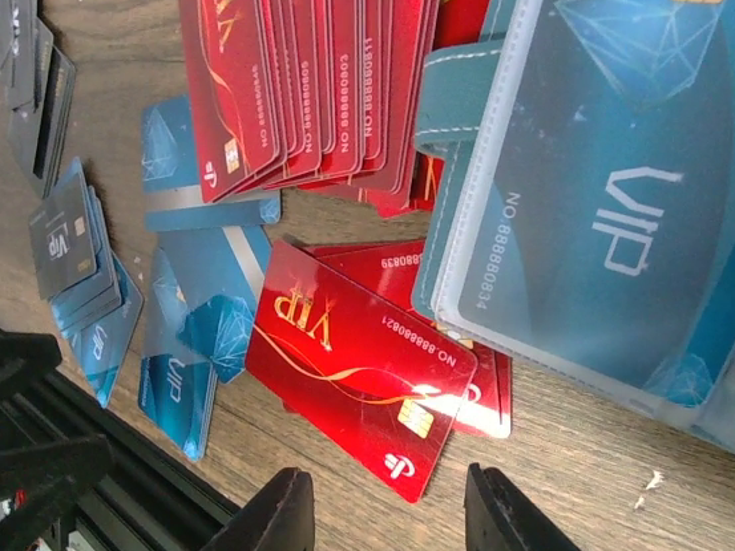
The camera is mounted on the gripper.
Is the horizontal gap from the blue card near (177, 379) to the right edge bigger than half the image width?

yes

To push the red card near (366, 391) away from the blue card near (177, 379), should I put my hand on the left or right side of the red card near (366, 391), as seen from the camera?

left

